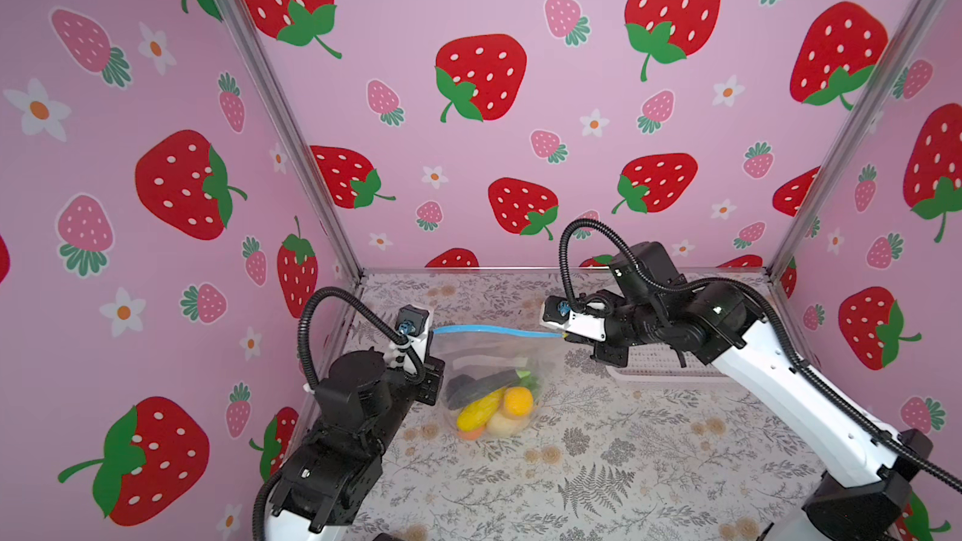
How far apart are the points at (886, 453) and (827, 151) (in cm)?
83.1
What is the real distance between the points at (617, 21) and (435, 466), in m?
0.921
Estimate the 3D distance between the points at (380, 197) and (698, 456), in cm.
94.4
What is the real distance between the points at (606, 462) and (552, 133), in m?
0.713
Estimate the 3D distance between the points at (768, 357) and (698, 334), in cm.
7.3
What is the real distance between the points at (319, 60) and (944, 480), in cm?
111.1
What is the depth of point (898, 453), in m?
0.415
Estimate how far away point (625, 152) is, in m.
1.005
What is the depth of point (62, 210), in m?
0.513
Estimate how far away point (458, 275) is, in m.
1.240
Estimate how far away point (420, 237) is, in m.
1.176
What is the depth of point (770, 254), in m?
1.244
